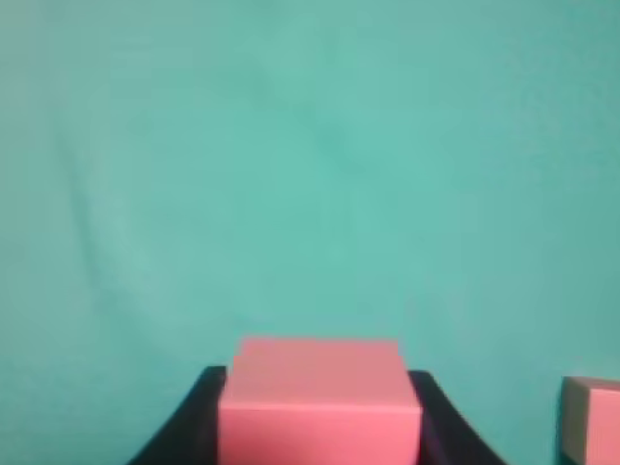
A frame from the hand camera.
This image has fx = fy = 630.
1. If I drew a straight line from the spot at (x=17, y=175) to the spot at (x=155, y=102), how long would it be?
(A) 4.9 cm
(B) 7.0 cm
(B) 7.0 cm
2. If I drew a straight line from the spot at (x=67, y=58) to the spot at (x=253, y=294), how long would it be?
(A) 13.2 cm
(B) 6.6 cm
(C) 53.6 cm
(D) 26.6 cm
(A) 13.2 cm
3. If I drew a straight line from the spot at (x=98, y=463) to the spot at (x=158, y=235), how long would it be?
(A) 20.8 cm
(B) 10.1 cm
(B) 10.1 cm
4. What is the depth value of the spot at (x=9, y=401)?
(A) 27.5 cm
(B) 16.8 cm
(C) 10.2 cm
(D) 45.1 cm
(A) 27.5 cm
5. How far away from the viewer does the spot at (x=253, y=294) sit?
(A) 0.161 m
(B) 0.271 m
(B) 0.271 m
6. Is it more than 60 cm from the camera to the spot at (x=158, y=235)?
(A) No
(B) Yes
(A) No
